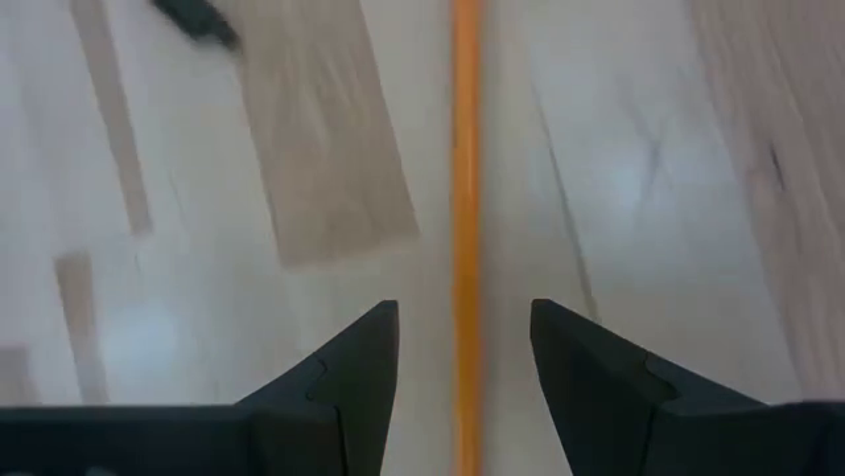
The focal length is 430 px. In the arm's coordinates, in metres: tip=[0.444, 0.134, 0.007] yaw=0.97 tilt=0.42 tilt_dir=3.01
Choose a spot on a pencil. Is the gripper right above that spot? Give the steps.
Pencil: pixel (465, 198)
Spot straight below the gripper: (469, 307)
Error right in the image ≈ -0.001 m
Error up in the image ≈ 0.030 m
Image right, in the arm's axes = (cos(yaw), sin(yaw)) = (cos(0.97), sin(0.97)) = (0.565, 0.825)
Image up, in the arm's axes = (-sin(yaw), cos(yaw)) = (-0.825, 0.565)
Move = error right × image right + error up × image up = -0.001 × (0.565, 0.825) + 0.030 × (-0.825, 0.565) = (-0.025, 0.016) m
Target = tip + move = (0.444, 0.134) + (-0.025, 0.016) = (0.419, 0.150) m
Length of the move = √((-0.025)² + 0.016²) = 0.030 m
Lined up (within 0.02 m)? 0.030 ≥ 0.02, so no
